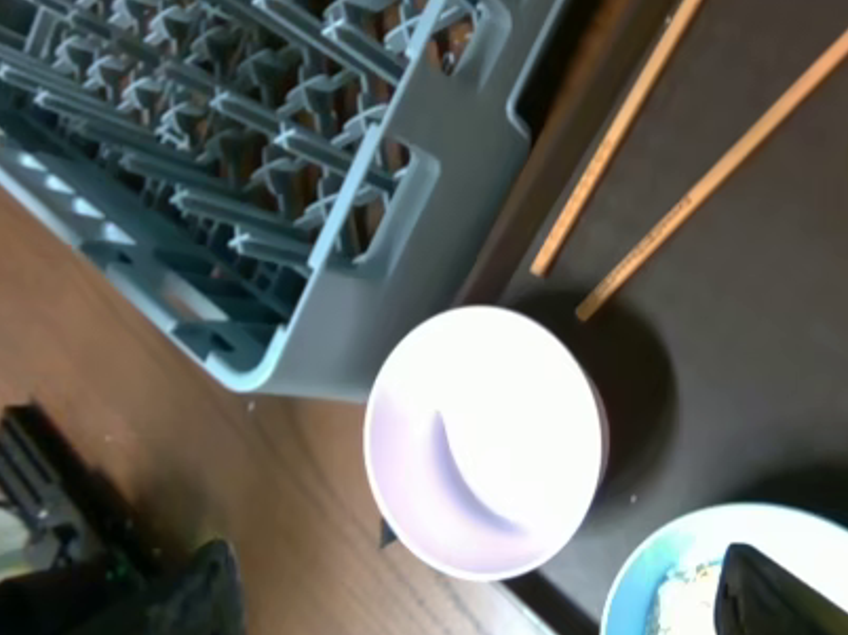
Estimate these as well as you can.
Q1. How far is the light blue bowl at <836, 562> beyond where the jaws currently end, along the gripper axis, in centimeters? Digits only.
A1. 12.1

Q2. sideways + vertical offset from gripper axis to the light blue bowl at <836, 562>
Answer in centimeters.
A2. right by 13.1 / down by 10.0

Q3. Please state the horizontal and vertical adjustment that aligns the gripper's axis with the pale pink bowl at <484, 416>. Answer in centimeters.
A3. right by 0.5 / down by 10.5

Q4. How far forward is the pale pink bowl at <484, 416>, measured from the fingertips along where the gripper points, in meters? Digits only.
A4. 0.235

